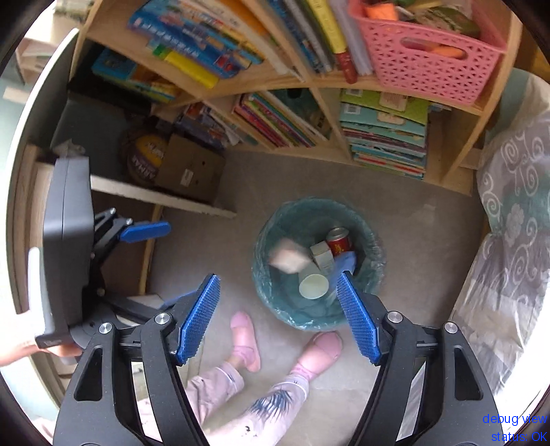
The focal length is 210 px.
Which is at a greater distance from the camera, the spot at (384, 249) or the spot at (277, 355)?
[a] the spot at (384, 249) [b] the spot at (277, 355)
b
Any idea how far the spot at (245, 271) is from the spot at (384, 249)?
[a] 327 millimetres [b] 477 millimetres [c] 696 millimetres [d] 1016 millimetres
b
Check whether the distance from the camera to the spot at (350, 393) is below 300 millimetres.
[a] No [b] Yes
a
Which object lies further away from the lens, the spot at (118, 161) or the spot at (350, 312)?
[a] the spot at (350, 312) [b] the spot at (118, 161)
b
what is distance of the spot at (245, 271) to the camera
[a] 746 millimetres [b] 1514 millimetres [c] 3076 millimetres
a
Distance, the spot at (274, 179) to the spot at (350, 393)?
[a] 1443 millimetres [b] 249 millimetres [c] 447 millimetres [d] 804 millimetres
d
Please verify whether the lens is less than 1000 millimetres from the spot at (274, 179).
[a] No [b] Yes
b
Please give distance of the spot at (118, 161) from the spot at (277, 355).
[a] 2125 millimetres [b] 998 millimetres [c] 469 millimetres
b
